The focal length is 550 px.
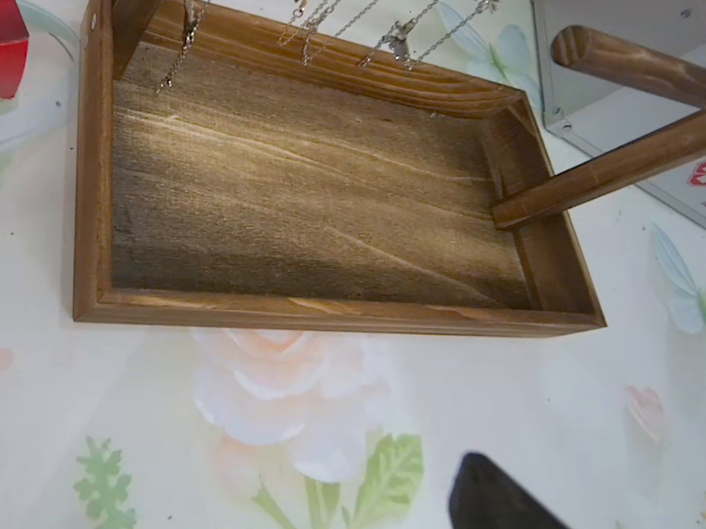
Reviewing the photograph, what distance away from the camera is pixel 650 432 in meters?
0.442

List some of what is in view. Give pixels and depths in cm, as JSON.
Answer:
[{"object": "stand", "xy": [339, 312], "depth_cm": 25.9}]

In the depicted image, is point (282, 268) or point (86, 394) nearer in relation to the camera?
point (86, 394)

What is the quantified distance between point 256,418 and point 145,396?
0.054 meters

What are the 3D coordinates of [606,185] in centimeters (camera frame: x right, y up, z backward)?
(13.4, 4.5, -35.9)

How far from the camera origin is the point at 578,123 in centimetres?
48.6

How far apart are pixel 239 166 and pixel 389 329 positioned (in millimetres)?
113

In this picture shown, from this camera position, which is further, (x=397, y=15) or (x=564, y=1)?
(x=564, y=1)

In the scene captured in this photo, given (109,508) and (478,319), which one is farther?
(478,319)

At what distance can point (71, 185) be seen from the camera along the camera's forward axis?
228mm

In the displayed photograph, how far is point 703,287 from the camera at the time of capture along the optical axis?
55.4 cm

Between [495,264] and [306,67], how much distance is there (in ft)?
0.556

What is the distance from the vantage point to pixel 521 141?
414 mm

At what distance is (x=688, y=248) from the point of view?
56.5 cm

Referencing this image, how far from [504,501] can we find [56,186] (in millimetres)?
208

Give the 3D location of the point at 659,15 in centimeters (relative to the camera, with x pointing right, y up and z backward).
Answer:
(20.6, 16.7, -44.6)

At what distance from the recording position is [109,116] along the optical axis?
20.9 centimetres

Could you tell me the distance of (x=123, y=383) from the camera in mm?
223
